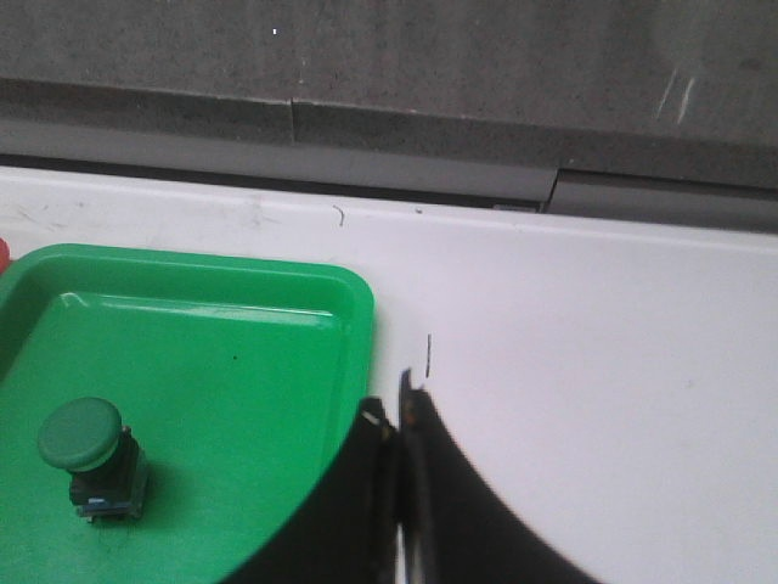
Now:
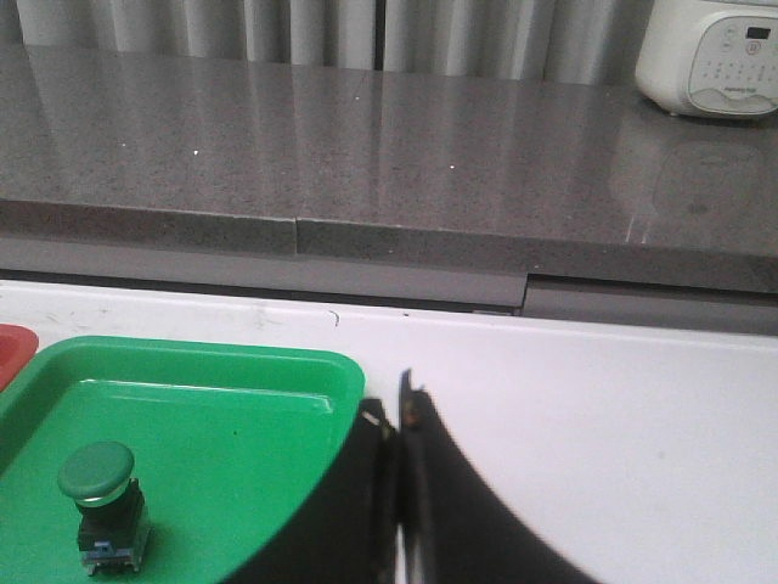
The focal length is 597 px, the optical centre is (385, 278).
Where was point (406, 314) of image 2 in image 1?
[419, 211]
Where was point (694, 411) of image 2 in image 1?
[730, 331]
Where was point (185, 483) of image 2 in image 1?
[183, 417]
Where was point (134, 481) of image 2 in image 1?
[125, 430]
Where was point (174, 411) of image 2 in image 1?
[166, 331]
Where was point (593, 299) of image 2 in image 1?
[631, 195]
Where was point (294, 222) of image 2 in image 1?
[289, 104]
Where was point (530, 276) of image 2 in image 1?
[562, 171]
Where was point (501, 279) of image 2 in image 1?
[528, 171]
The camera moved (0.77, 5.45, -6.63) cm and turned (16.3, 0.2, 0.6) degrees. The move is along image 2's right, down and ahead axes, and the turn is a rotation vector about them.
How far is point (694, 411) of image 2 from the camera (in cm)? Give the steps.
Match in image 1: (730, 331)
Lens distortion: small
With the camera's turn undone = (730, 331) rotated by (-16.3, -0.2, -0.6) degrees = (752, 507)
Disparity in y = 507 − 411 = 96 px
Pixels from centre = 507 − 278 = 229 px
Depth = (focal length × move down − pixels from centre × move ahead) / disparity = (597 × 5.45 − 229 × (-6.63)) / 96 = (3253.65 − (-1518.27)) / 96 = 4771.92 / 96 = 49.7 cm
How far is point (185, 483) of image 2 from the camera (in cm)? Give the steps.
Match in image 1: (183, 417)
Lens distortion: small
With the camera's turn undone = (183, 417) rotated by (-16.3, -0.2, -0.6) degrees = (159, 617)
Disparity in y = 617 − 483 = 134 px
Pixels from centre = 617 − 278 = 339 px
Depth = (focal length × move down − pixels from centre × move ahead) / disparity = (597 × 5.45 − 339 × (-6.63)) / 134 = (3253.65 − (-2247.57)) / 134 = 5501.22 / 134 = 41.1 cm
